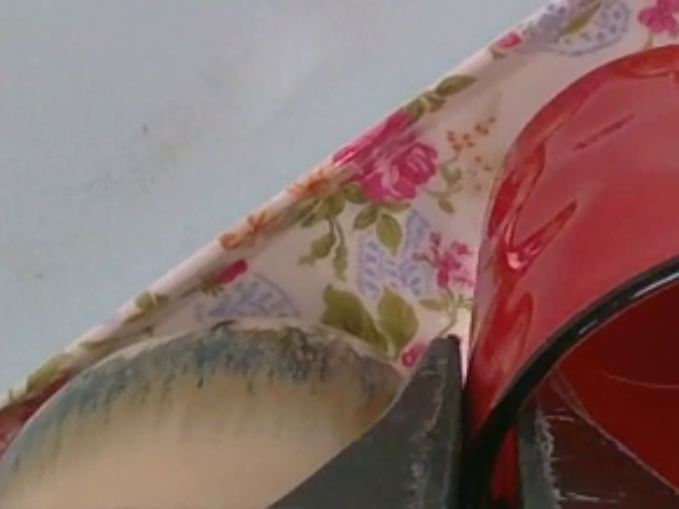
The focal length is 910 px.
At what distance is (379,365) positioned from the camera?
0.591ft

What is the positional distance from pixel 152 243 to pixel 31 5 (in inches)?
2.09

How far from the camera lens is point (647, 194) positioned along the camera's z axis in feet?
0.381

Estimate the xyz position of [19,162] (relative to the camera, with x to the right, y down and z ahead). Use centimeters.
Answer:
(-6.5, -1.9, 20.2)

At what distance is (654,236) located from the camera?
0.105 m

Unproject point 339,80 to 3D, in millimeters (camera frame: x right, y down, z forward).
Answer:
(1, -37, 195)

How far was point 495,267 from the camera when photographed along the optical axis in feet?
0.457

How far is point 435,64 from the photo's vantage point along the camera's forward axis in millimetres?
193

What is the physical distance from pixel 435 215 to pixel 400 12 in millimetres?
45

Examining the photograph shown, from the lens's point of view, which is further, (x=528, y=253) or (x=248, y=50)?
(x=248, y=50)

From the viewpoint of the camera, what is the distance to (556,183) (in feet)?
0.457

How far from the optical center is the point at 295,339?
17.1 centimetres

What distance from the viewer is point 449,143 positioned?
19.9 centimetres

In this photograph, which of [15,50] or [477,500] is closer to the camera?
[477,500]

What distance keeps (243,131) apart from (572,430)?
0.384 ft

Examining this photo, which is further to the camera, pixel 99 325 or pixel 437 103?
pixel 99 325

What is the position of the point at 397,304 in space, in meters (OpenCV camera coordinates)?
(0.014, 0.012, 0.211)

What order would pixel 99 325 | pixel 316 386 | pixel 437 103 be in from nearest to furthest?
pixel 316 386 < pixel 437 103 < pixel 99 325

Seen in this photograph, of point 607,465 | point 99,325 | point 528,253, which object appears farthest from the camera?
point 99,325

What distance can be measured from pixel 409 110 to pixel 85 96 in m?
0.067

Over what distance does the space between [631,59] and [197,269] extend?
99mm

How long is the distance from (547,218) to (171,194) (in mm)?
98

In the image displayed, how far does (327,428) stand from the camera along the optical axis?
15.2 centimetres
